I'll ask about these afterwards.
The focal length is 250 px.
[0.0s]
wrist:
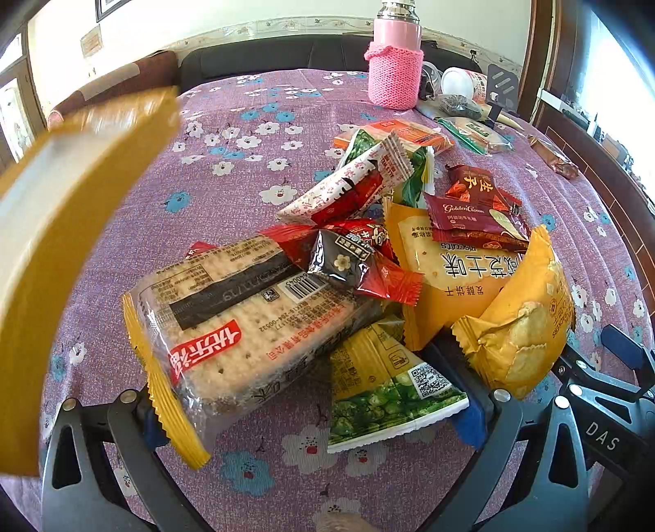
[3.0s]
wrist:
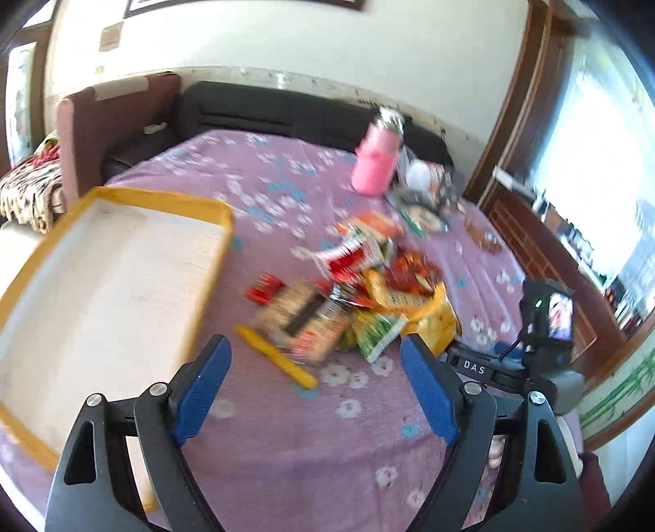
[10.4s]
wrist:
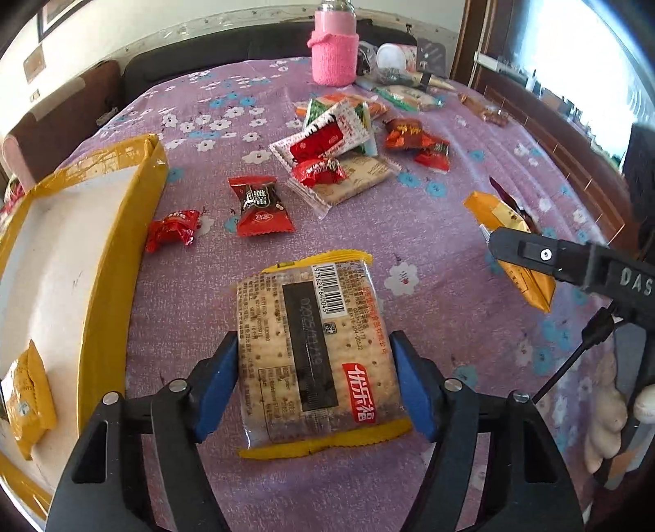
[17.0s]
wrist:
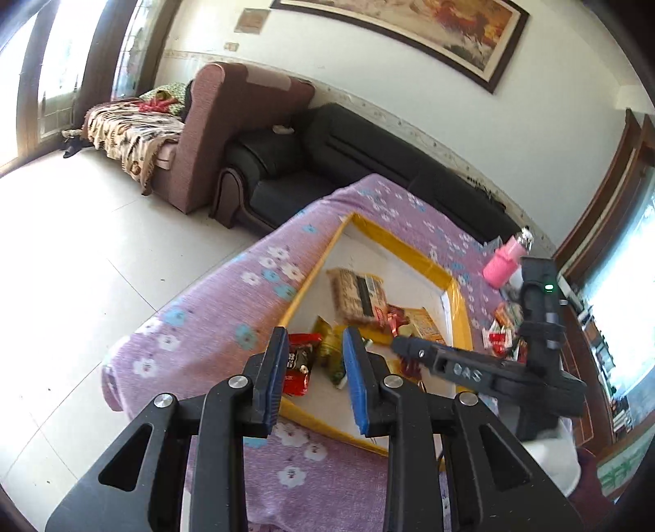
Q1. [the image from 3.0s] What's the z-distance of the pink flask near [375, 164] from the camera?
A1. 46.1 centimeters

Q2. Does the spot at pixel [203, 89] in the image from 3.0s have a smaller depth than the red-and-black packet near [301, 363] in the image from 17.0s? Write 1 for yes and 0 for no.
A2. 0

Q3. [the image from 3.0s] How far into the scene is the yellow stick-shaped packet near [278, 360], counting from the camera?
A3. 20.3 centimeters

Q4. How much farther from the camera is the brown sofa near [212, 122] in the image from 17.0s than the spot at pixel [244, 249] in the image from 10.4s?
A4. 86.0 centimeters

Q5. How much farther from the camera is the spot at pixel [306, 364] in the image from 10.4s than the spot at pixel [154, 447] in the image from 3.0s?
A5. 5.7 centimeters

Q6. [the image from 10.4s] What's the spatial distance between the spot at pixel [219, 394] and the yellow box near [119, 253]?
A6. 10.5 centimeters

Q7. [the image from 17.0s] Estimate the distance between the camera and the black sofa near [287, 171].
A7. 138.9 centimeters

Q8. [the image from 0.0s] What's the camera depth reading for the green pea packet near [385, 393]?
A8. 7.2 centimeters

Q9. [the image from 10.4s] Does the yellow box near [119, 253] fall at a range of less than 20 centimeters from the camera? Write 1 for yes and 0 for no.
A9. 1

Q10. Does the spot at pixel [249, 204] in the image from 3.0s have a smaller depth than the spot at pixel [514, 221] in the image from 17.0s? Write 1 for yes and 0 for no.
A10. 1

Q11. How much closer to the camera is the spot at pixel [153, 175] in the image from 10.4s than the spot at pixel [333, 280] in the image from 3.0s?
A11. 11.1 centimeters

